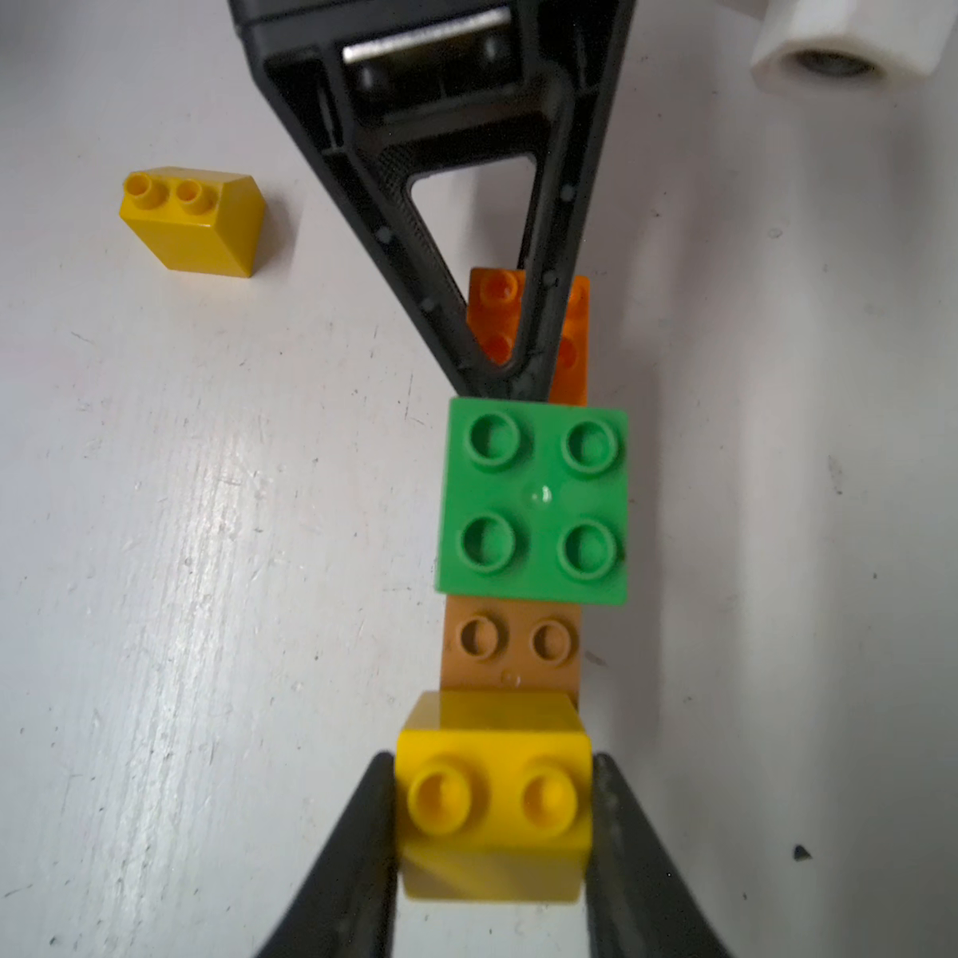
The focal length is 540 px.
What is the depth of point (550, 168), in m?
0.102
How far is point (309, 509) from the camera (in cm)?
18.4
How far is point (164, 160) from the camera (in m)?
0.210
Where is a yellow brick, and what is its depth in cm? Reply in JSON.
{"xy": [492, 753], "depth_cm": 8.6}
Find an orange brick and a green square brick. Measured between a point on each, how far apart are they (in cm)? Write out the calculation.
Orange brick: at (508, 640), depth: about 11.0 cm
Green square brick: at (535, 487), depth: about 9.9 cm
Difference across the image: about 3.0 cm
Depth difference = 11.0 - 9.9 = 1.1 cm
Total distance = sqrt(difference across the image^2 + depth difference^2) = sqrt(3.0^2 + 1.1^2) = 3.2 cm
